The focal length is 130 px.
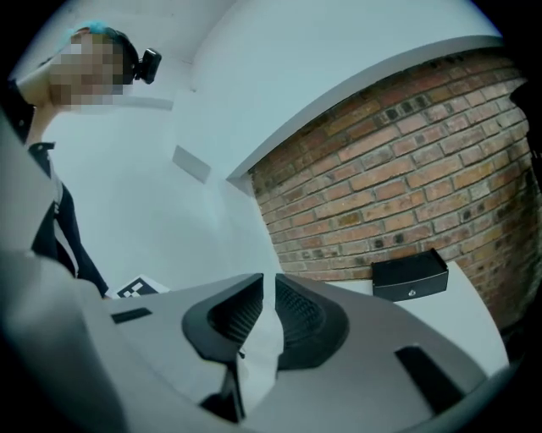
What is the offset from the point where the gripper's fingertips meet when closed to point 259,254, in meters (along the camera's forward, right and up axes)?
(0.548, -0.047, -0.159)

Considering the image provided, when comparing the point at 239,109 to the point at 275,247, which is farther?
the point at 275,247

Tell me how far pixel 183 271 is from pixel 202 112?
904 millimetres

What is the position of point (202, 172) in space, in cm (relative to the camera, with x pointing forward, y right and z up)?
(64.5, -37.2, 22.9)

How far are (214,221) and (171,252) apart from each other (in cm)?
27.7

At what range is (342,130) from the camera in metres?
0.390

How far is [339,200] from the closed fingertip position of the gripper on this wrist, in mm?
459

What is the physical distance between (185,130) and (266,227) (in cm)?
74.9

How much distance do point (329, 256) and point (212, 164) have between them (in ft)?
2.432

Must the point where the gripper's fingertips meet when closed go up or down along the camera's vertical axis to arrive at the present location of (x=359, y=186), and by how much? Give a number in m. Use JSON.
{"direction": "up", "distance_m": 0.153}

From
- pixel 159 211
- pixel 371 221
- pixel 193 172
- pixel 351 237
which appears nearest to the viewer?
pixel 371 221

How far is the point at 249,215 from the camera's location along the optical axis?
688mm

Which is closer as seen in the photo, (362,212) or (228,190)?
(362,212)

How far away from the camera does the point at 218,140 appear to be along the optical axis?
606mm

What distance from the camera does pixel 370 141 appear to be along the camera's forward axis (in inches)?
13.40

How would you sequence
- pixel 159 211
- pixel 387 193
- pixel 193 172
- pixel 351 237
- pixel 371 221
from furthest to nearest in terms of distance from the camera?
pixel 193 172, pixel 159 211, pixel 351 237, pixel 371 221, pixel 387 193

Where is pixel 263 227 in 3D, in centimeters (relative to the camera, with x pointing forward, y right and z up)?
(72.3, -3.4, -7.9)

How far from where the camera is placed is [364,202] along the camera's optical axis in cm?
39.8

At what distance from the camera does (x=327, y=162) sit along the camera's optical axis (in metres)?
0.457

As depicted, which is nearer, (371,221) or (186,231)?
(371,221)

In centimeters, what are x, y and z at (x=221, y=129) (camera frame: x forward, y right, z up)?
(57.6, -25.3, 44.3)

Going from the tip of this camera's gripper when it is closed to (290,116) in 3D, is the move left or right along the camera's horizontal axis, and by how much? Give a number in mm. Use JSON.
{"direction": "right", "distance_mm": 74}

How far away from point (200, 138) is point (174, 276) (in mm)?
744

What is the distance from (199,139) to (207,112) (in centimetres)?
18.6

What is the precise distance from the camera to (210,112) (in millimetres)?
589

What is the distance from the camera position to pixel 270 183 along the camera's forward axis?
652mm

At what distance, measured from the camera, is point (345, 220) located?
1.491 feet
